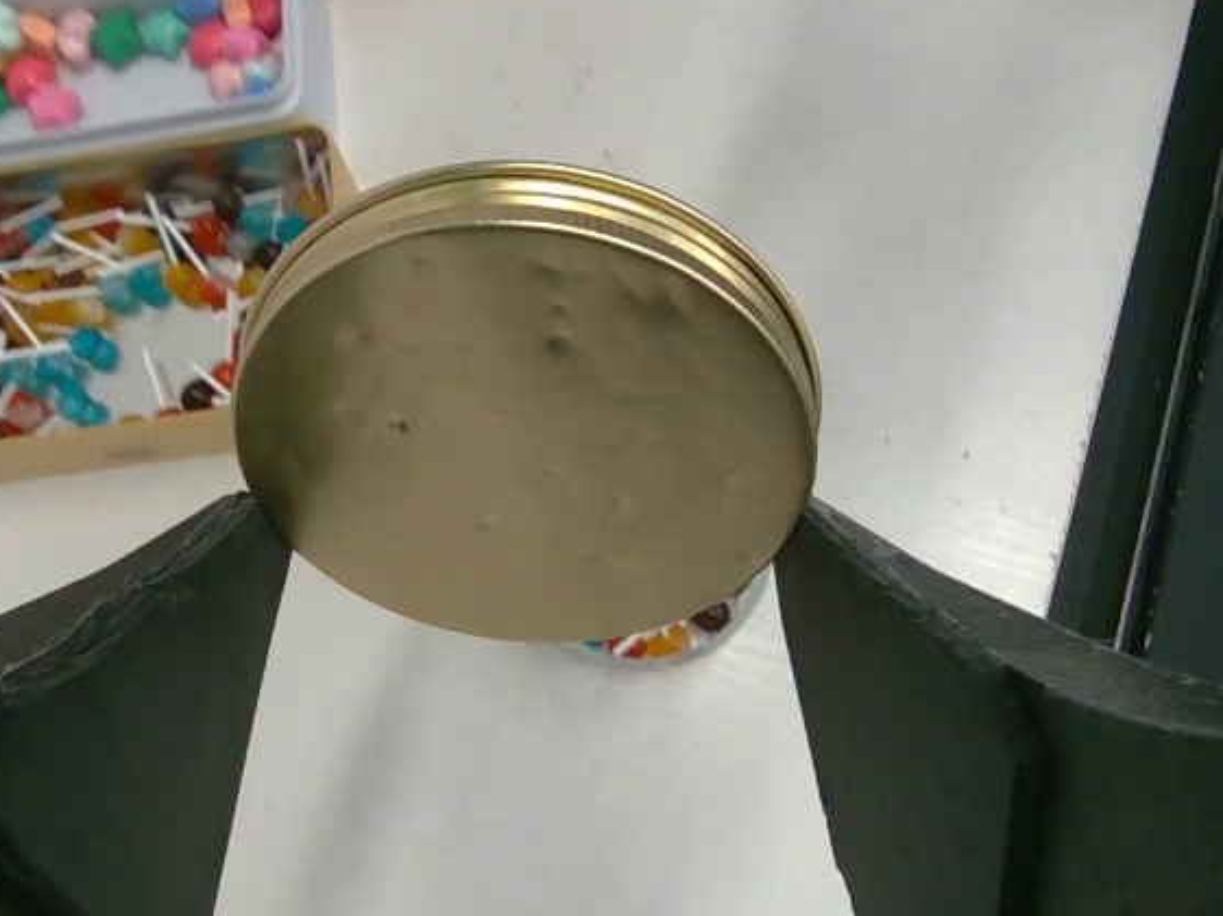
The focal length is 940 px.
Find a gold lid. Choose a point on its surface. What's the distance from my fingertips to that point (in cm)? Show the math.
Where the fingertips would meet: pixel (541, 521), depth ≈ 14.9 cm
Gold lid: pixel (528, 380), depth ≈ 12.0 cm
Forward = object depth - fingertip depth = 12.0 - 14.9 = -2.9 cm
Right of the fingertips ≈ -0.1 cm
Down from the fingertips ≈ -2.2 cm
Straight-line distance = √(forward² + right² + down²) = √((-2.9)² + (-0.1)² + (-2.2)²) = 3.6 cm
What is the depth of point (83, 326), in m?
0.386
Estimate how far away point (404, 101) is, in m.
0.417
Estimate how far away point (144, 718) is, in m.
0.095
